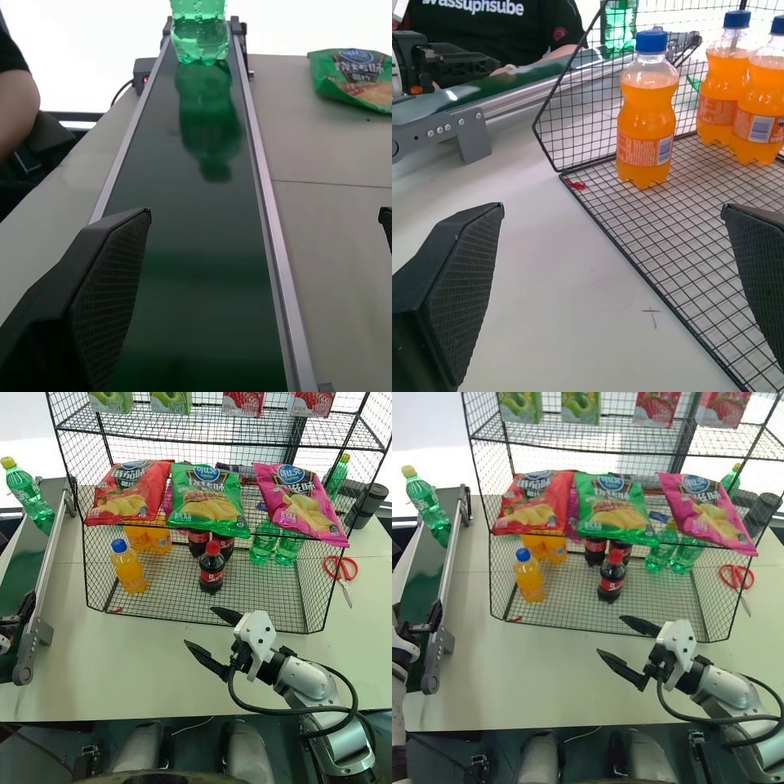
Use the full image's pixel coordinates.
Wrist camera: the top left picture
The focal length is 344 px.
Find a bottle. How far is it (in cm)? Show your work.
Pixel: (197, 21)
Edge pixels: (173, 21), (224, 21)
Apparent span = 224 − 173 = 51 px
Actual span ≈ 5.4 cm
Distance from the camera = focal length × actual span ÷ apparent span = 344 × 5.4 ÷ 51 = 36.4 cm
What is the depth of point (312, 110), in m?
0.424
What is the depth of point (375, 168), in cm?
33.0
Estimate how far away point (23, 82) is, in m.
0.550
